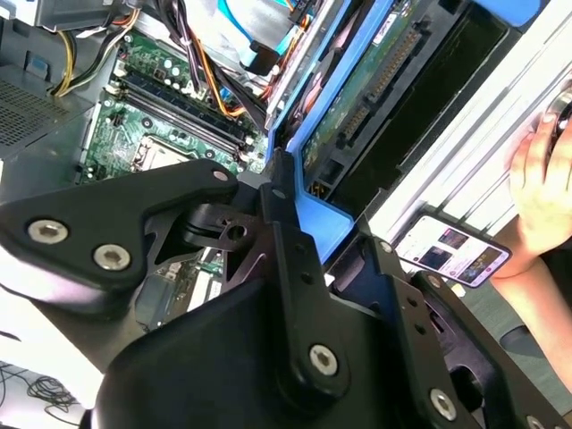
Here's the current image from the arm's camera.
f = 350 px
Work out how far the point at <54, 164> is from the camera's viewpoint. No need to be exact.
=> 14 inches
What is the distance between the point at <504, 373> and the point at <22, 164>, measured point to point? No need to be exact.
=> 14 inches
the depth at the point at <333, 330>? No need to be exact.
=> 3 inches
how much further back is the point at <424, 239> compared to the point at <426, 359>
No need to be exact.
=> 16 inches
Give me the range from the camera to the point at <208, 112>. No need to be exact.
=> 15 inches
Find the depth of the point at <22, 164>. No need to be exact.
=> 11 inches
